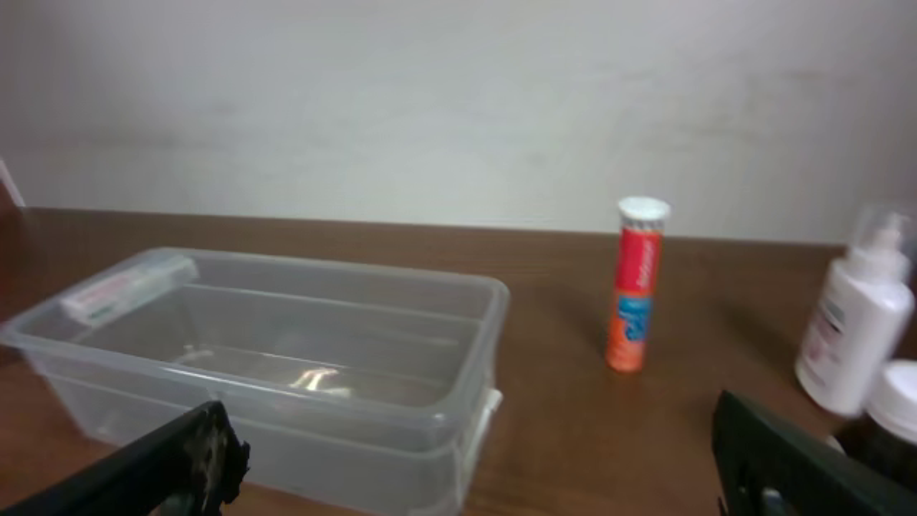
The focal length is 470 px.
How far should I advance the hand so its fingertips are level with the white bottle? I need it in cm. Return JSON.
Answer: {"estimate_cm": 17.3}
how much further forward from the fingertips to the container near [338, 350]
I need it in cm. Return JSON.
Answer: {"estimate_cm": 24.4}
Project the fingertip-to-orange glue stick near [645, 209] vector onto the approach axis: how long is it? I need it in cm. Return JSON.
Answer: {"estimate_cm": 22.8}
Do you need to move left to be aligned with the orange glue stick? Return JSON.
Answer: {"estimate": false}
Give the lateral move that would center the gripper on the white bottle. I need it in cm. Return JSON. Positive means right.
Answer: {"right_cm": 25.0}
